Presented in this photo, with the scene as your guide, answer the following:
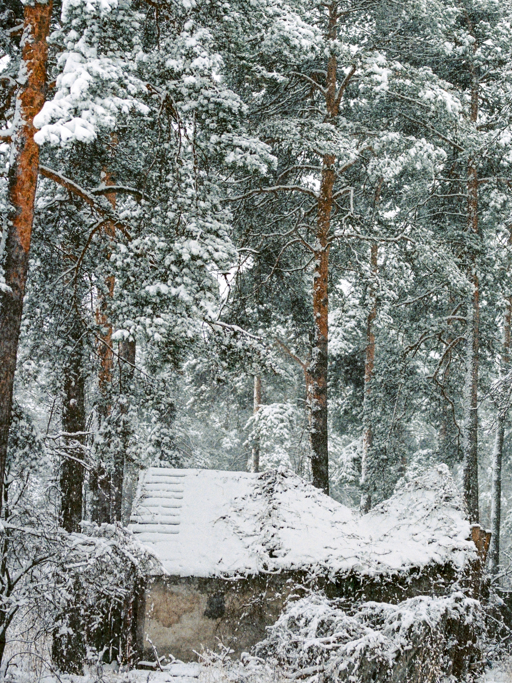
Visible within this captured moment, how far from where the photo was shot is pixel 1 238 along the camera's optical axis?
10264 millimetres

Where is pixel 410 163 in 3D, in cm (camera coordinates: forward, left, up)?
(1834, -331, 381)

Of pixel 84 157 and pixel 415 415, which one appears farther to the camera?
pixel 415 415

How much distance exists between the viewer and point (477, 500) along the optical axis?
2215 centimetres

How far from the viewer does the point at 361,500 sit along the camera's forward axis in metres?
25.1

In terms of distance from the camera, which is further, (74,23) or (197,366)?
(197,366)

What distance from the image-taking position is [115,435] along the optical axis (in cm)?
1579

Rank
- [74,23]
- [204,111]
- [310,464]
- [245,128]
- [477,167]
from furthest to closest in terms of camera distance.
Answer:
[477,167] > [310,464] > [245,128] > [204,111] > [74,23]

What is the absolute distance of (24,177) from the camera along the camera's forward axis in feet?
35.7

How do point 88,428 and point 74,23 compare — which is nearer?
point 74,23

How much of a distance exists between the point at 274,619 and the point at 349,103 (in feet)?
39.4

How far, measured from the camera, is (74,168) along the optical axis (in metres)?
13.9

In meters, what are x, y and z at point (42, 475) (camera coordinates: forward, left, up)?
(12.85, 3.00, -1.87)

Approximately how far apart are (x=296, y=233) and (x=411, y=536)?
6.86 m

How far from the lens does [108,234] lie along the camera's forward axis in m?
13.8

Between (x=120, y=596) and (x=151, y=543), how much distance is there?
4270 millimetres

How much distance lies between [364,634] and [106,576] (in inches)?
166

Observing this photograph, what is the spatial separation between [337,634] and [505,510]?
38548 millimetres

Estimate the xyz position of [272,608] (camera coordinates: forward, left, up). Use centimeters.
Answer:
(1603, -32, -469)

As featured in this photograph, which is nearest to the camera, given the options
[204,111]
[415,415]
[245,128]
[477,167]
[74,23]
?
[74,23]

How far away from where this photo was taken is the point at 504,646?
791 inches

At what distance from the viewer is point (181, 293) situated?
1165 cm

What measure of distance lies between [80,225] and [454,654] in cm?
1039
